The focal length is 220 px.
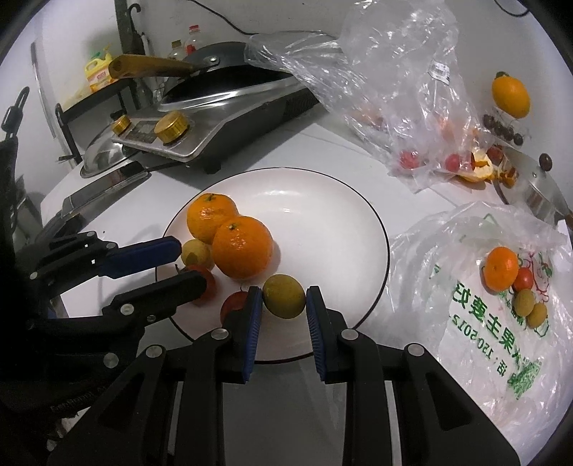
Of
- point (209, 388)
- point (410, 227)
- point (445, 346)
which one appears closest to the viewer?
point (209, 388)

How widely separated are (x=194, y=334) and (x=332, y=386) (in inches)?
3.60

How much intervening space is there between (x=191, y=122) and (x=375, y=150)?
0.806 ft

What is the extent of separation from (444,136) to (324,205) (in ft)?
0.64

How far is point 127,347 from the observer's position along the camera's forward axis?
0.07 m

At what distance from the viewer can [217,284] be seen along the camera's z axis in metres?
0.16

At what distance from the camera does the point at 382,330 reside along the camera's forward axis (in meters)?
0.13

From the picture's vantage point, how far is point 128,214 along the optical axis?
0.803ft

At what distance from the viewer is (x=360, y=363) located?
6.1cm

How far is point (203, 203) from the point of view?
0.17 meters

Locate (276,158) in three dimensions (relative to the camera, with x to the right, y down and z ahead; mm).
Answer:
(-10, -103, 288)

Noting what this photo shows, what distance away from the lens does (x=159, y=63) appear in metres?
0.19

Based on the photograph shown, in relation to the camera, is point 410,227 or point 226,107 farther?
point 226,107

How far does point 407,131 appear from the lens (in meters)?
0.22

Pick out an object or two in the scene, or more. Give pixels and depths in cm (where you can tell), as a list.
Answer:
- crumpled clear bag (394, 89)
- yellow-green fruit (284, 295): 11.5 cm
- pan (224, 76): 30.7 cm
- small yellow fruit (195, 252): 15.8 cm
- printed bag (483, 340)
- white plate (322, 214): 19.5 cm

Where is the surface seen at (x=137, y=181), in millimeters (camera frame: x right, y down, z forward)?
(-238, -86, 296)

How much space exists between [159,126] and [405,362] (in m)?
0.28

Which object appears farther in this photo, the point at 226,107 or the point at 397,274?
the point at 226,107
